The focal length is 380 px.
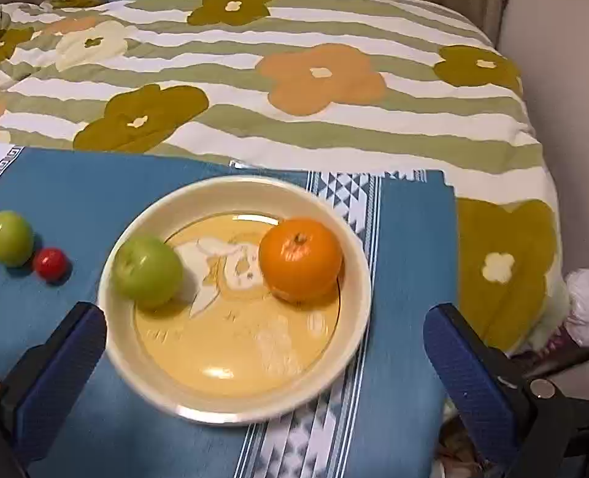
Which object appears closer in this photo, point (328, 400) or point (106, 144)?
point (328, 400)

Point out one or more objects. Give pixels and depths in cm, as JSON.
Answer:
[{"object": "flowered striped quilt", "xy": [262, 75], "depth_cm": 76.1}, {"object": "loose green apple", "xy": [8, 238], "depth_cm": 27.2}, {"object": "orange", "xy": [300, 251], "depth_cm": 25.4}, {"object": "cream plate", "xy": [361, 271], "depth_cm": 26.5}]

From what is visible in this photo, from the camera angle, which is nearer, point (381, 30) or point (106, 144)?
point (106, 144)

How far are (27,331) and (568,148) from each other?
3.477ft

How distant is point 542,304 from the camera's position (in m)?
0.489

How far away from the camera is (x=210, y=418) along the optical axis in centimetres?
20.9

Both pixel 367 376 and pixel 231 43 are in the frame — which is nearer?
pixel 367 376

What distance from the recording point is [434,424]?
0.735 feet

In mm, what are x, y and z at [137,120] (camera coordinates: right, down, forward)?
(-326, -244, 707)

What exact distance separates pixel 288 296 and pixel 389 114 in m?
0.541

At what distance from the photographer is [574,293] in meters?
0.554

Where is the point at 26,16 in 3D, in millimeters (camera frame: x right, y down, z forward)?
(-1053, -863, 1011)

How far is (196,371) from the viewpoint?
0.254 metres

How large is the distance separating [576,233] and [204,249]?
823 millimetres

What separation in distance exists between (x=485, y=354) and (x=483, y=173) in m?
0.589

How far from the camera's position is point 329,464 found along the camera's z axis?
0.220 meters

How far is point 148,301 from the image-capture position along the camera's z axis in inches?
9.82

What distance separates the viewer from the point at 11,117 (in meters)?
0.755
